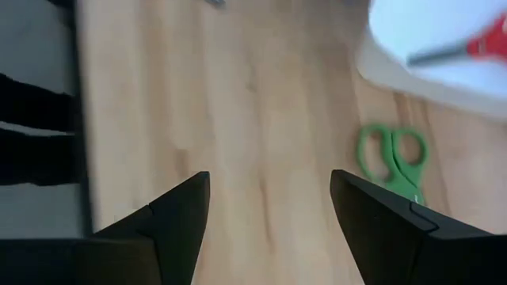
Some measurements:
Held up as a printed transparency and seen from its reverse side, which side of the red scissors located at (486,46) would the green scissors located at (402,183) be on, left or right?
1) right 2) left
1)
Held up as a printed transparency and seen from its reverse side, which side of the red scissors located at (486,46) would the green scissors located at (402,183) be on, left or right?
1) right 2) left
1)
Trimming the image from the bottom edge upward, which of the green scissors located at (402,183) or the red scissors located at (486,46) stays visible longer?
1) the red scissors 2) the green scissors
1)
